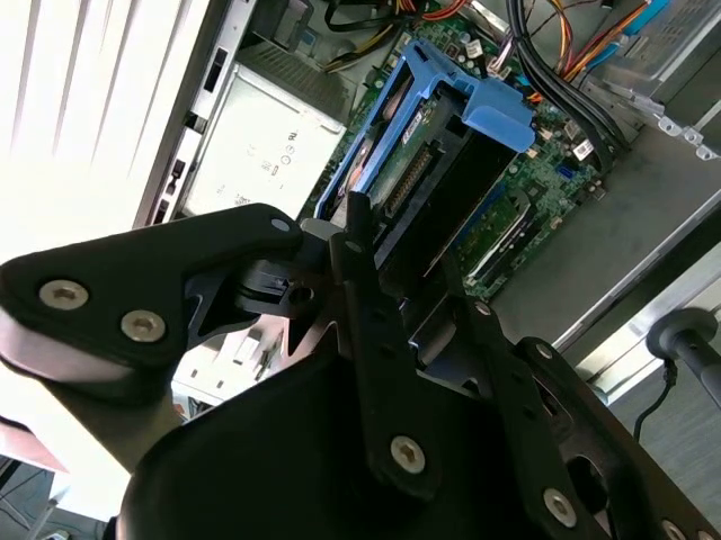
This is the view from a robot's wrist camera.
the spot at (60,495) camera distance:
206.8 cm
the disk near (414,169) vs the spot at (713,143) farther:
The spot at (713,143)
camera range to the blue carrier near (483,106):
11.2 cm
the spot at (232,201) distance from viewpoint:
32.2 cm
distance from the blue carrier near (483,106) to the disk near (414,169):
2.8 cm
measured depth of the spot at (662,506):
8.3 cm
measured depth of the spot at (228,80):
27.6 cm
the spot at (121,73) distance to camera:
42.9 cm
